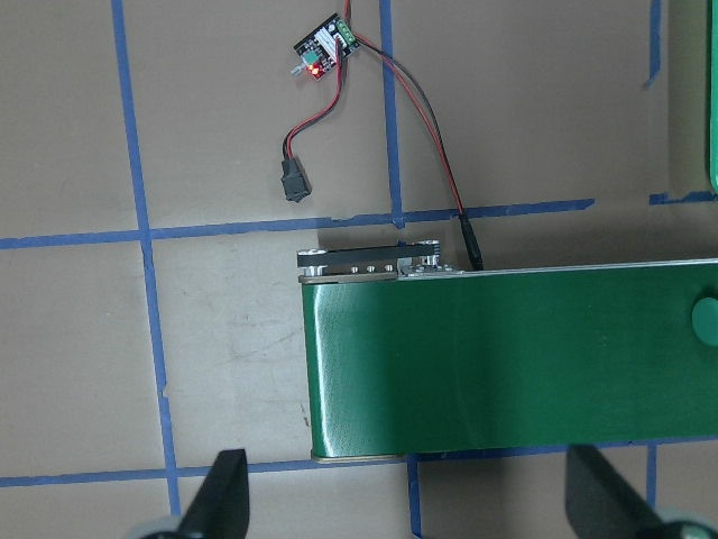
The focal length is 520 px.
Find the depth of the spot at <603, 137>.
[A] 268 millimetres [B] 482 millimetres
B
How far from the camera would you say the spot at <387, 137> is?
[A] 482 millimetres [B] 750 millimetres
A
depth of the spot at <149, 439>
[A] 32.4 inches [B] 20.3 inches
B
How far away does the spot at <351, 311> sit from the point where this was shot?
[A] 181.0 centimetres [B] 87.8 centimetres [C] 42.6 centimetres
C
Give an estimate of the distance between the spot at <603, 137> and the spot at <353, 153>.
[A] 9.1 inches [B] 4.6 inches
A
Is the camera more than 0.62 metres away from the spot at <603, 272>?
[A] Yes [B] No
B
